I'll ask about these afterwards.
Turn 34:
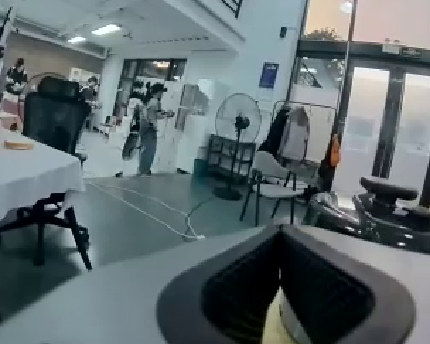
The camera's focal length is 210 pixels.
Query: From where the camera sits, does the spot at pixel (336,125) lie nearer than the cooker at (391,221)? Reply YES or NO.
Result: NO
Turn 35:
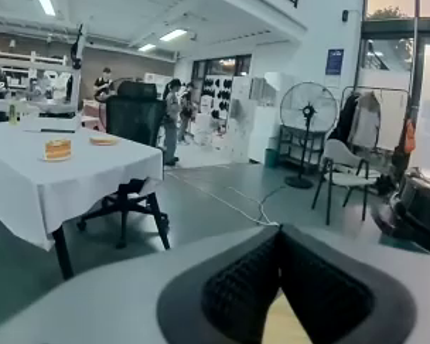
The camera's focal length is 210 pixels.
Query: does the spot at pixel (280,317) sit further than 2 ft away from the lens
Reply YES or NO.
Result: YES
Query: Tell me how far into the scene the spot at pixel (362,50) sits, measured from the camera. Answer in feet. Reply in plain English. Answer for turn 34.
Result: Roughly 8.0 ft.
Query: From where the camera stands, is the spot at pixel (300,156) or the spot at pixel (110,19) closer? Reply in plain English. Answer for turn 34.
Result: It's the spot at pixel (300,156).
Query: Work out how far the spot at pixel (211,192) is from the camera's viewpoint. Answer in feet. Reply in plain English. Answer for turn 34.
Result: Somewhere near 10.4 ft.
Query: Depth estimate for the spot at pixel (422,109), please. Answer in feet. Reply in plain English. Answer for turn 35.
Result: It's 6.6 ft away.
